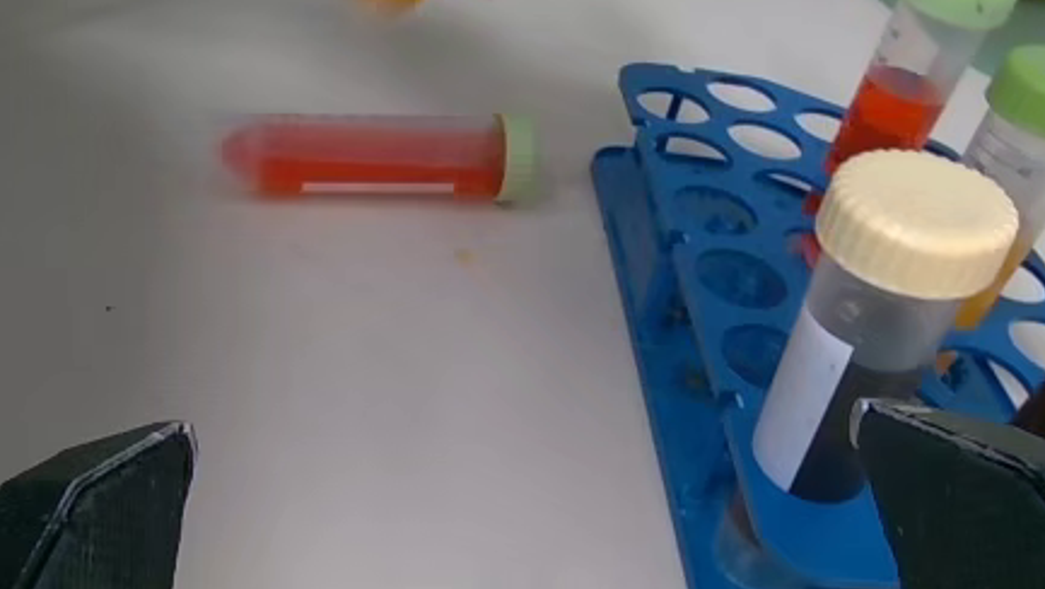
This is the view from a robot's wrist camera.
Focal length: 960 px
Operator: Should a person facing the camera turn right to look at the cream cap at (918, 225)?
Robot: no
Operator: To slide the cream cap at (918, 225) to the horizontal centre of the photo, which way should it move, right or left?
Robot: left
